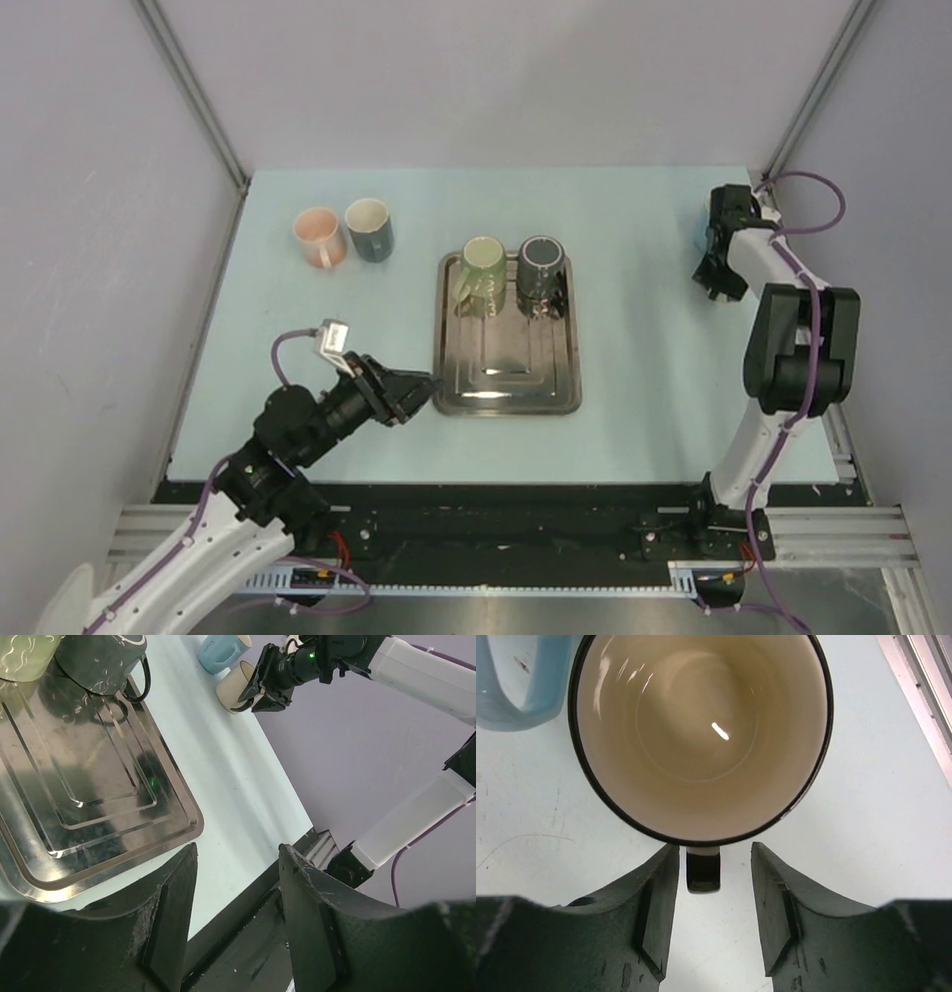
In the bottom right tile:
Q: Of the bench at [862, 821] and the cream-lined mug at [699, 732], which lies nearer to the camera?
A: cream-lined mug
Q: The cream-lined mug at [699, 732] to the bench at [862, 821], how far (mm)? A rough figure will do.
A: 129
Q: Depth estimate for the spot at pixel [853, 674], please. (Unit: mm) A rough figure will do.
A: 171
